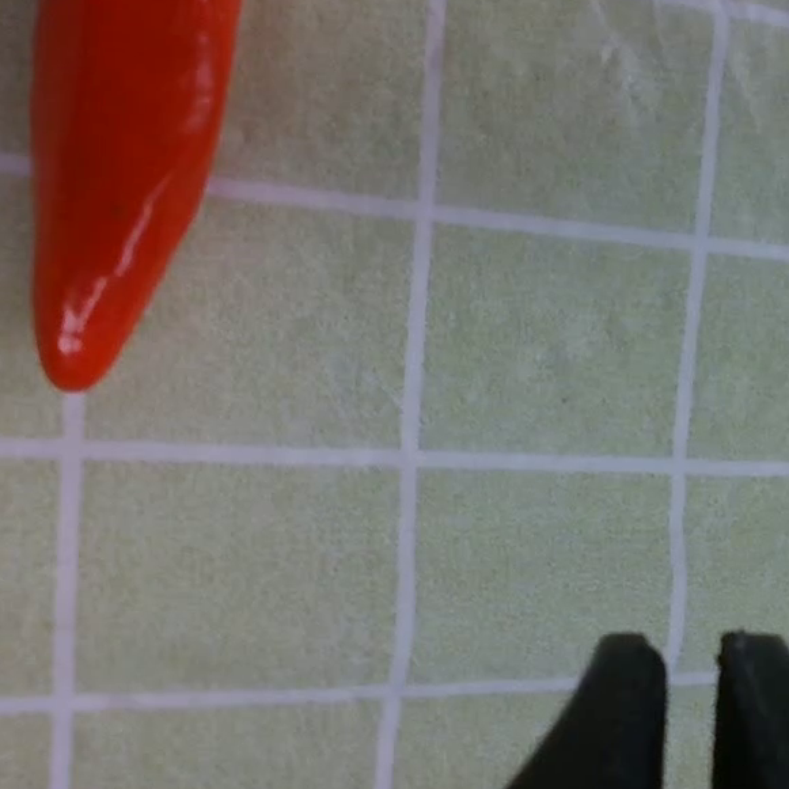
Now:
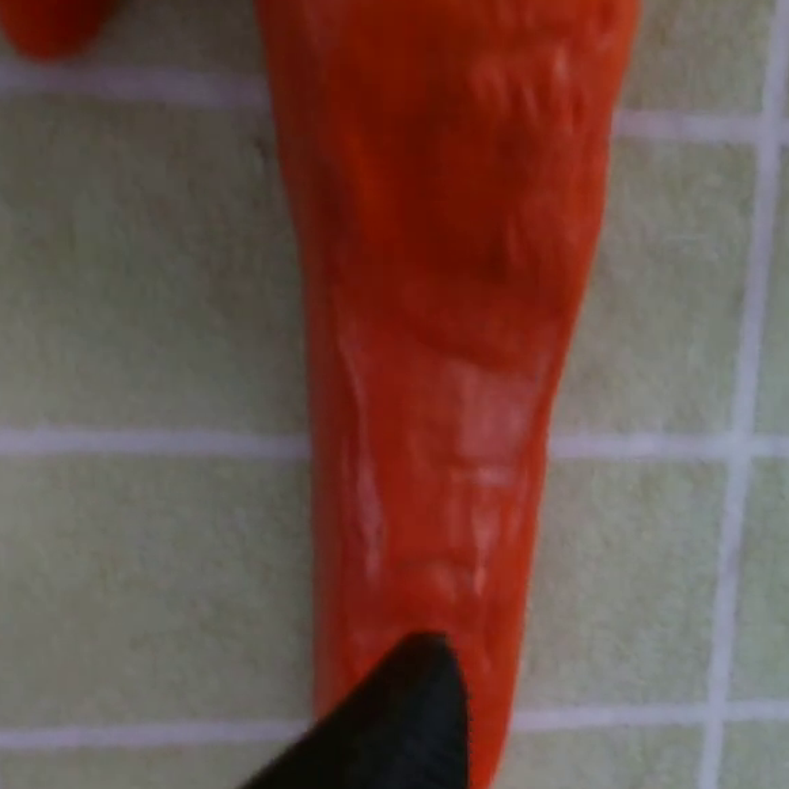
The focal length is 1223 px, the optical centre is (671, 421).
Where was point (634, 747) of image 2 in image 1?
[351, 242]
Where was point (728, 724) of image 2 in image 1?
[439, 230]
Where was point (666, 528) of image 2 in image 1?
[376, 18]
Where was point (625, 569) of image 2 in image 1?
[339, 53]
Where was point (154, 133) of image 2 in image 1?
out of view
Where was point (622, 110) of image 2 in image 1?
out of view
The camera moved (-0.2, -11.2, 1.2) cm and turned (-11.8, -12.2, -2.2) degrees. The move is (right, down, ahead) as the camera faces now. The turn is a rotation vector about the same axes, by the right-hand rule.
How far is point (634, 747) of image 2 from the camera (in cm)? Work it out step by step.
In image 1: (351, 242)
Lens distortion: small
Without the rotation = (351, 242) rotated by (11.8, 12.2, 2.2) degrees = (622, -25)
Shift in y = -25 − 747 = -772 px
Pixels from centre = -25 − 421 = -446 px
Depth = (focal length × move down − pixels from centre × move ahead) ÷ shift = (1223 × (-11.2) − (-446) × 1.2) ÷ (-772) = (-13697.6 − (-535.2)) ÷ (-772) = -13162.4 ÷ (-772) = 17.0 cm
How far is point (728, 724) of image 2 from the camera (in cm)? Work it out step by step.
In image 1: (439, 230)
Lens distortion: small
Without the rotation = (439, 230) rotated by (11.8, 12.2, 2.2) degrees = (710, -40)
Shift in y = -40 − 724 = -764 px
Pixels from centre = -40 − 421 = -461 px
Depth = (focal length × move down − pixels from centre × move ahead) ÷ shift = (1223 × (-11.2) − (-461) × 1.2) ÷ (-764) = (-13697.6 − (-553.2)) ÷ (-764) = -13144.4 ÷ (-764) = 17.2 cm
